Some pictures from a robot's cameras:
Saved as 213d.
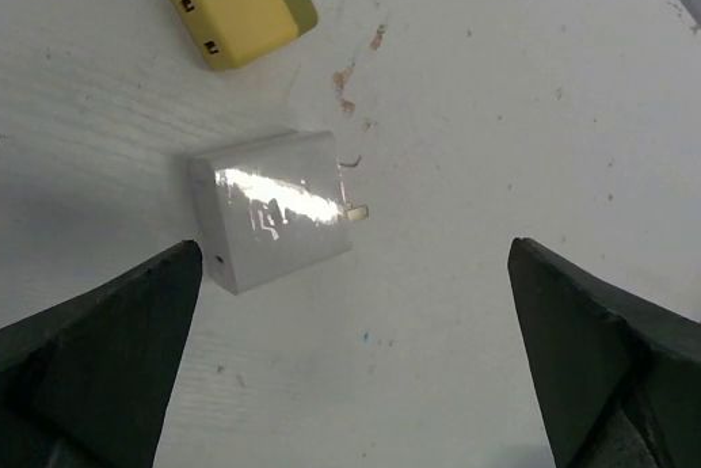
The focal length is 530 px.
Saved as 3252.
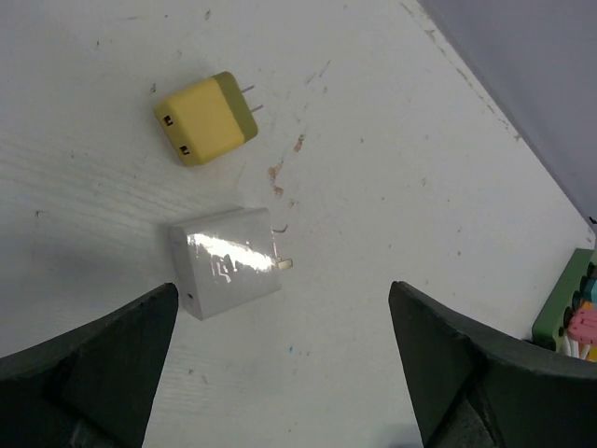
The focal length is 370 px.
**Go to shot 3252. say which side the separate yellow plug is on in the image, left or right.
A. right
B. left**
B

